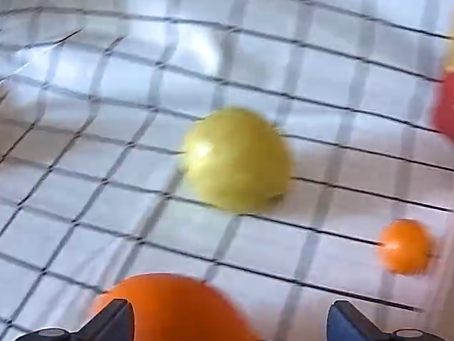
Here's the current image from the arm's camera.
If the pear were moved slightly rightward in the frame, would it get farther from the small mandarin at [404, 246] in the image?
No

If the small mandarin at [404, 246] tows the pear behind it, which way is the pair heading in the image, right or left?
Right

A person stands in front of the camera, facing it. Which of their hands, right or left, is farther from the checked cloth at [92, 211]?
Left

